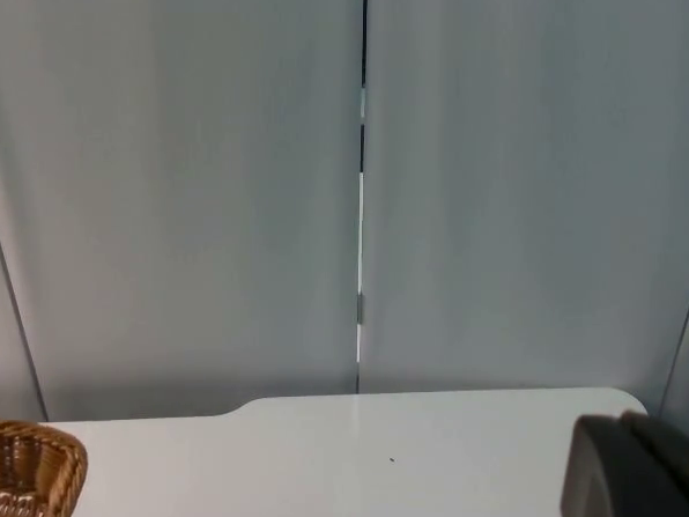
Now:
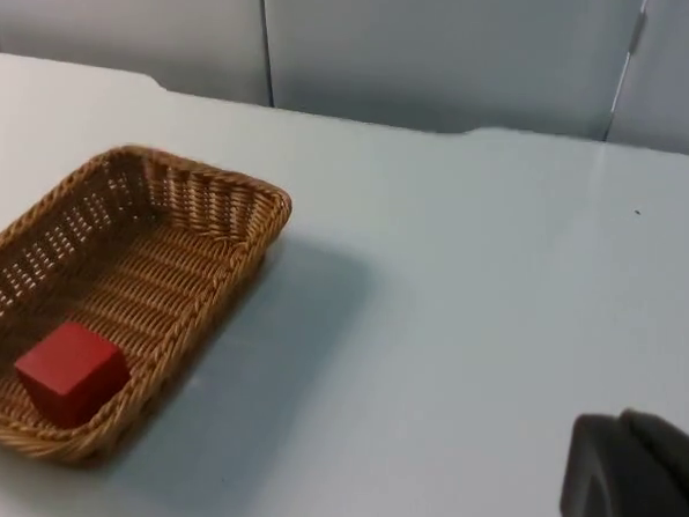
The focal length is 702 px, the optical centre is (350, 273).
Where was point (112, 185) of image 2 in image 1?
out of view
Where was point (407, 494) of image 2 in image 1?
out of view
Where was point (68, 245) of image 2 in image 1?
out of view
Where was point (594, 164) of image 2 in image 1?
[353, 418]
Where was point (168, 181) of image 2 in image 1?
out of view
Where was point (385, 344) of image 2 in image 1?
out of view
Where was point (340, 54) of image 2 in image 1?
[108, 357]
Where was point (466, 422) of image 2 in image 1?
out of view
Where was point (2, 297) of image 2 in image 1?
out of view
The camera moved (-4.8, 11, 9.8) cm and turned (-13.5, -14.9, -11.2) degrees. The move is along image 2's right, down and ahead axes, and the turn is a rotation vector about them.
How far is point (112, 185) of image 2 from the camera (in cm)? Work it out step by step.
Match in image 1: out of view, so can't triangulate
Depth by eye ≈ 65.6 cm
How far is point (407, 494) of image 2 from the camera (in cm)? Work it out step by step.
Match in image 1: out of view, so can't triangulate
Depth by eye ≈ 47.8 cm
